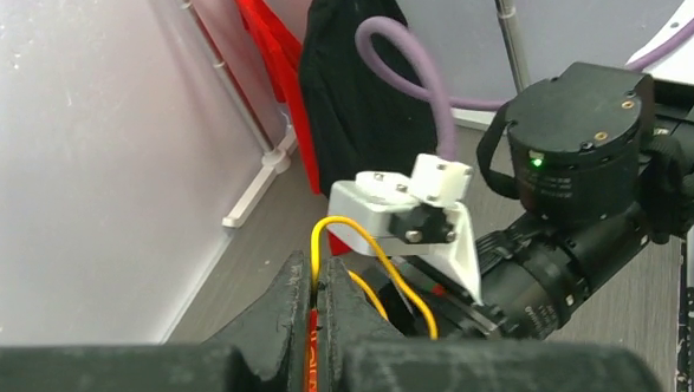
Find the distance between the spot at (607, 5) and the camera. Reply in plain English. 0.784 meters or so.
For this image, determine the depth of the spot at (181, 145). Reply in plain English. I'd say 0.874 meters.
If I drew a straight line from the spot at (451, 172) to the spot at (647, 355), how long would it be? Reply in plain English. About 0.505 meters, straight-line.
